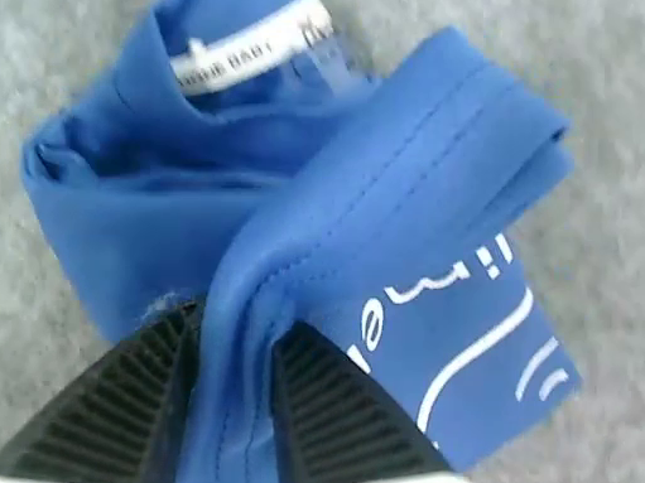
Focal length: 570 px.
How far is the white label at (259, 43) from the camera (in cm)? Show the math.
Actual size ~ 4.3 cm
Endpoints: (177, 78), (329, 14)
Size in the image = sqrt((329 - 177)**2 + (78 - 14)**2) = 165 px
Distance = focal length * actual size / size in the image = 570 * 4.3 / 165 = 14.9 cm
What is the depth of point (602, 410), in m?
0.209
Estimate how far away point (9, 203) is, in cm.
18.2
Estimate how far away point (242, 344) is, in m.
0.123
